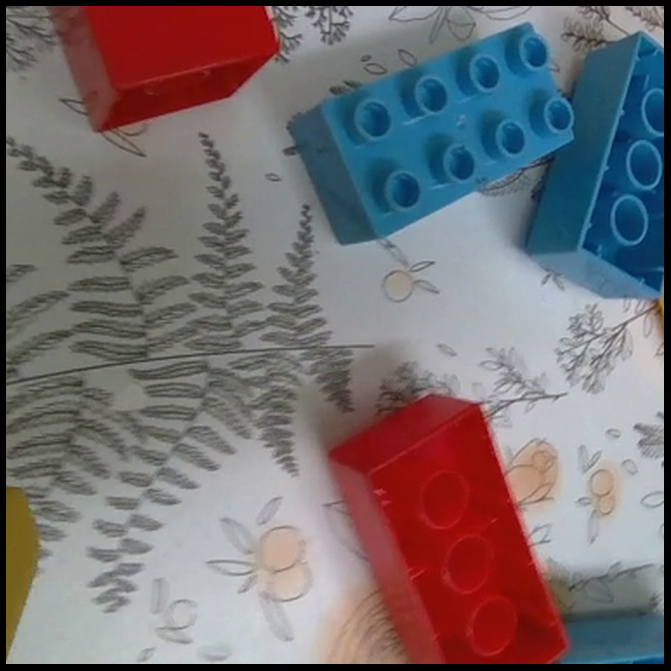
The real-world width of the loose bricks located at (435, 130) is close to 1.2 in.
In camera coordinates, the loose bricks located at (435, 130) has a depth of 6.0 in.
